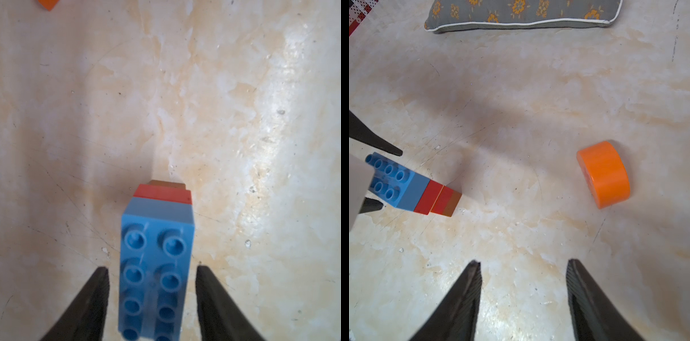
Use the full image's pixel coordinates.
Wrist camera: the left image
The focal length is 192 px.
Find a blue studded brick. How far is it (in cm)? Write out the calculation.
Pixel: (155, 250)
Opposite edges: (120, 262), (189, 264)
Span in the image = sqrt((189 - 120)^2 + (264 - 262)^2) = 69 px
Actual span: about 3.0 cm
Distance from the camera = focal length * actual span / span in the image = 192 * 3.0 / 69 = 8.3 cm
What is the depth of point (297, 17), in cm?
13.5
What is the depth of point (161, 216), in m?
0.080
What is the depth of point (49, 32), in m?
0.162
